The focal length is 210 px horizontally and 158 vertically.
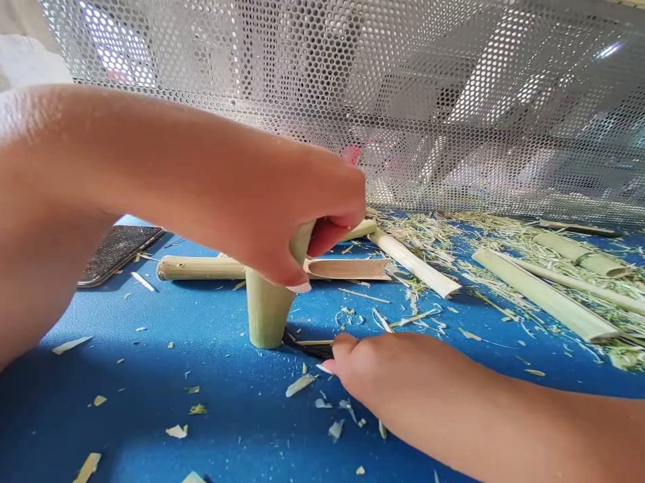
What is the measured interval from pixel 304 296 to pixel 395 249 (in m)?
0.186

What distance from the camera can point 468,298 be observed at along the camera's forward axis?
11.66 inches

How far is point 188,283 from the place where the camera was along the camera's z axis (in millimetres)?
245

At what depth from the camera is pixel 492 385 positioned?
0.113 metres

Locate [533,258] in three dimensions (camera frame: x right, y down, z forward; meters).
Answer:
(0.409, 0.045, 0.443)

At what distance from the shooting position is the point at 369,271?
0.301m

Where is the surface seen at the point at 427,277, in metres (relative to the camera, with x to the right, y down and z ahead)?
(0.140, 0.064, 0.298)

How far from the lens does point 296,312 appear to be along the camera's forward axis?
22.8 centimetres

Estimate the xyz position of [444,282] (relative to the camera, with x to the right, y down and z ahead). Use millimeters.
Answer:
(154, 69, 281)

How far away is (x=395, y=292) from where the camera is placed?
0.933 feet

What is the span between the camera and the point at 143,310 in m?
0.204

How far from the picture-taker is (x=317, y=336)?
204 millimetres

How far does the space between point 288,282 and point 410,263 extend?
26.7 centimetres

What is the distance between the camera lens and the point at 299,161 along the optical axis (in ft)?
0.221
